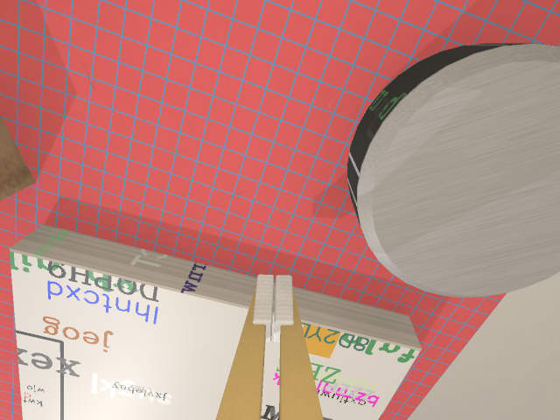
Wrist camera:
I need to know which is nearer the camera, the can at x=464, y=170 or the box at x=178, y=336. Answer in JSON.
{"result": "can"}

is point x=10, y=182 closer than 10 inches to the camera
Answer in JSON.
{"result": true}

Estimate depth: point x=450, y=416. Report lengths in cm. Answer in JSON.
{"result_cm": 158.5}

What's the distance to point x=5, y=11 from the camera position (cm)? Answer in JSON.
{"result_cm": 12.6}

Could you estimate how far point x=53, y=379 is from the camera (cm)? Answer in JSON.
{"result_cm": 17.4}

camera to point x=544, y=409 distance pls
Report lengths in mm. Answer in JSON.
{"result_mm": 1539}

